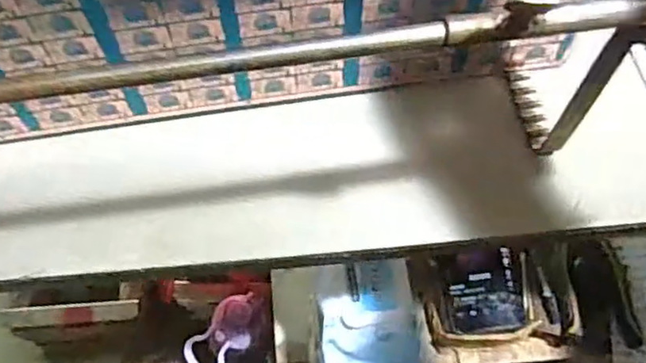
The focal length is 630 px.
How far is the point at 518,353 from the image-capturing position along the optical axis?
2.172ft

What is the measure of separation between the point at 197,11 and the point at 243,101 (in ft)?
0.337

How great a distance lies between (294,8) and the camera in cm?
42.3

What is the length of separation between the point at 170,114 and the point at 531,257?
1.325 feet

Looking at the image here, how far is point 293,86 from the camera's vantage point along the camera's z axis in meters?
0.495

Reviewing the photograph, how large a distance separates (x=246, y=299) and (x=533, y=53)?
0.448m

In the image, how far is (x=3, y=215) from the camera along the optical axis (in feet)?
1.572

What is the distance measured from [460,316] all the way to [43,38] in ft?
1.496

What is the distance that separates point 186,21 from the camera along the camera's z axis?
0.418 metres

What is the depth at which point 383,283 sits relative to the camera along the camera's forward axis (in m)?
0.589

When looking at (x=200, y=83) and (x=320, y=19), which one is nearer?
(x=320, y=19)

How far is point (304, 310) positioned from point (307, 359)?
0.165 ft

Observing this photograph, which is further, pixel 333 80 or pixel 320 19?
pixel 333 80

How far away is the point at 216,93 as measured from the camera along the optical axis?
1.607ft

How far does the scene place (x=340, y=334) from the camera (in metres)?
0.584

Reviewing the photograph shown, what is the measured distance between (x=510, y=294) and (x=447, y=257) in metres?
0.070

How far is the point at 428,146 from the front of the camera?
1.591 ft

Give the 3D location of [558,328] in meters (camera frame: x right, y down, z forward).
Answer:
(0.232, 0.146, 0.647)

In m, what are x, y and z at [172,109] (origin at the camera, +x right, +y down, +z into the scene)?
(-0.121, -0.057, 0.495)

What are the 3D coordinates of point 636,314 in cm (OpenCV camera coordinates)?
(31.0, 13.2, 65.3)
